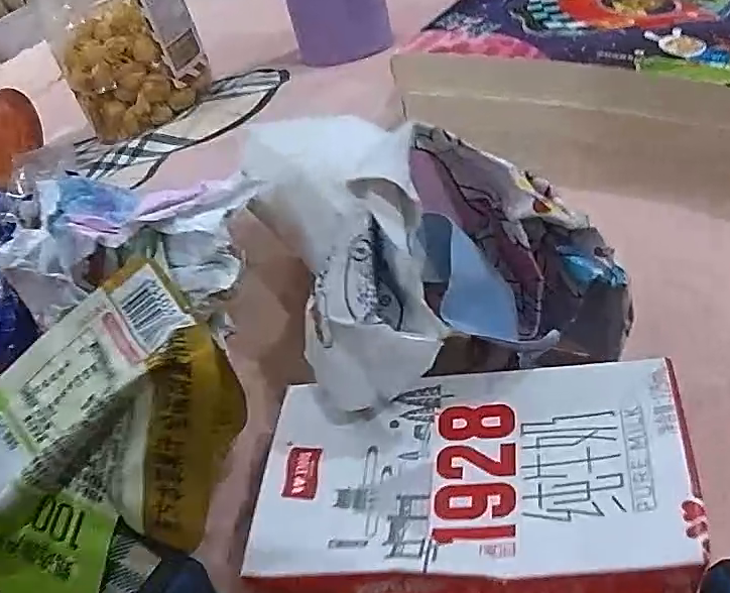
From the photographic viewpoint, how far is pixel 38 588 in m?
0.126

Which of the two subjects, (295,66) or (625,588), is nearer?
(625,588)

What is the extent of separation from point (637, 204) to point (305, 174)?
0.113 metres

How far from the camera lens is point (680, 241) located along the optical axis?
0.182m

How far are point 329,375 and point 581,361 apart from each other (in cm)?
5.4

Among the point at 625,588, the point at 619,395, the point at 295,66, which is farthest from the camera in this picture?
the point at 295,66

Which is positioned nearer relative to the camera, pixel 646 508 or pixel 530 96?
pixel 646 508

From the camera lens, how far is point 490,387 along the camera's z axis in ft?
0.407

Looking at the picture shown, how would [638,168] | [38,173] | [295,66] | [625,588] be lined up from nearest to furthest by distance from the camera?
[625,588]
[638,168]
[38,173]
[295,66]

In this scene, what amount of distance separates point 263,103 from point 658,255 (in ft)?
0.824

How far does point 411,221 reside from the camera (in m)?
0.114

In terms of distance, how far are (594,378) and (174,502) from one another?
0.323ft

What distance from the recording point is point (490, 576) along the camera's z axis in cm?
9.5

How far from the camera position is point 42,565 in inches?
5.06

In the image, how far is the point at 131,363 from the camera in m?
0.139

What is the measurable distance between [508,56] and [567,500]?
0.171 metres

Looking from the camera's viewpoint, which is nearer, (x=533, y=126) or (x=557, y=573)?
(x=557, y=573)

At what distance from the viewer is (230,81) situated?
410mm

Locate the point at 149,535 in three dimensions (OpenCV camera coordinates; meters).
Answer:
(-0.054, 0.056, 0.138)

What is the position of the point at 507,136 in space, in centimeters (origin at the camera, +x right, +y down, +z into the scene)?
(5.3, -6.2, 22.7)

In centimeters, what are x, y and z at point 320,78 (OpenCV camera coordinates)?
(-3.0, -13.5, 36.7)

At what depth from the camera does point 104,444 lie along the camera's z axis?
13.6 cm

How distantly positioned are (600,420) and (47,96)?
0.649 meters
